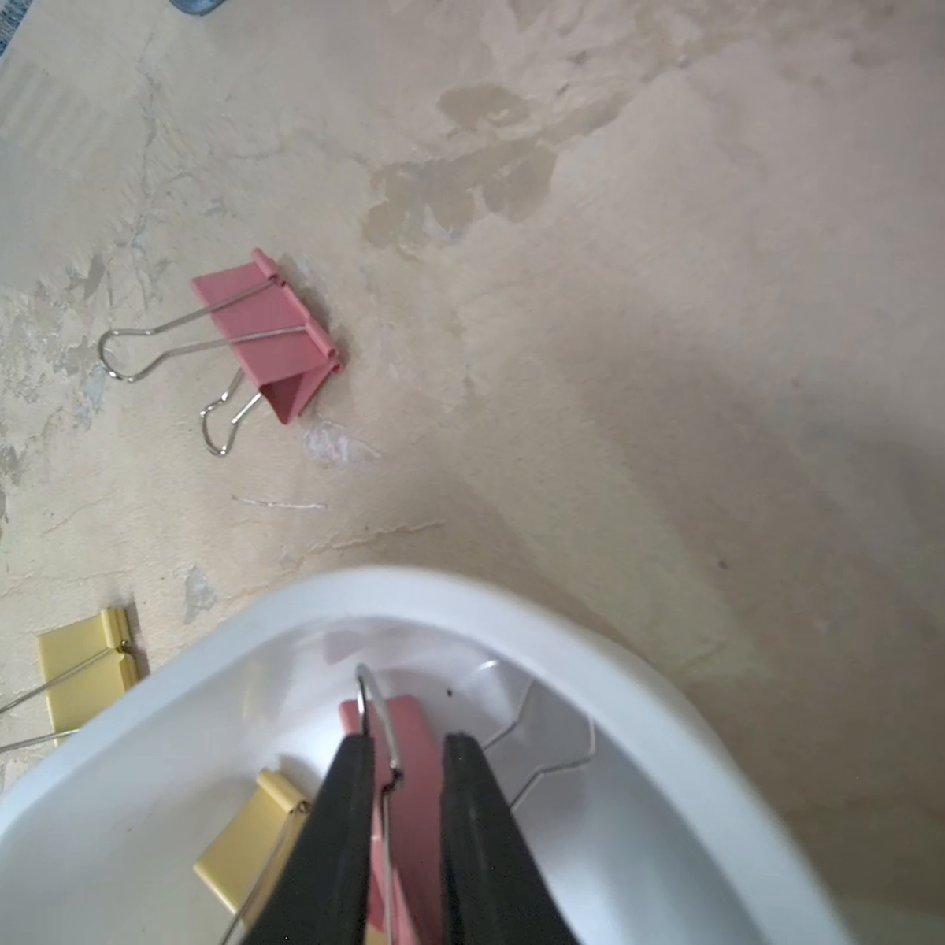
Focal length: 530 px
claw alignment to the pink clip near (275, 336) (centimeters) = left by 4.0, up by 5.0
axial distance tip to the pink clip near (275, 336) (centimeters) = 9.5
